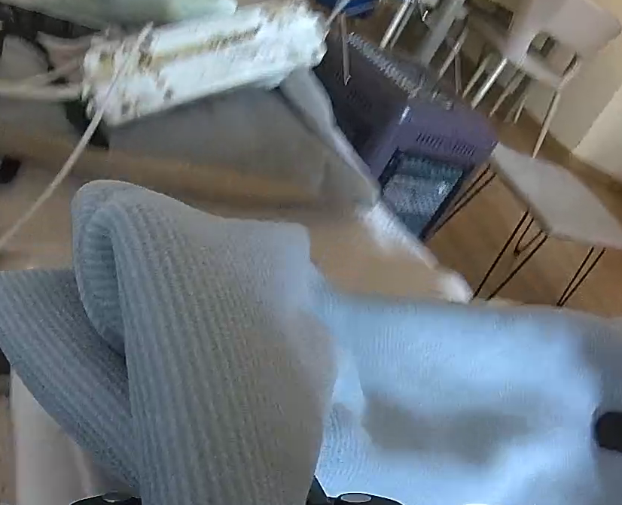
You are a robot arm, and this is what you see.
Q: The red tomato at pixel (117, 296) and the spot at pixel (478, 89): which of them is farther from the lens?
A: not in the image
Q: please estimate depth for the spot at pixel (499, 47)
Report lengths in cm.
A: 226
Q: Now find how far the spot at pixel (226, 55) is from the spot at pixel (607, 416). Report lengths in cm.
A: 32
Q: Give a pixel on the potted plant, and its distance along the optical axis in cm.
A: no potted plant in view
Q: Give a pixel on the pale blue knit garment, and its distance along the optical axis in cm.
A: (439, 378), 21 centimetres
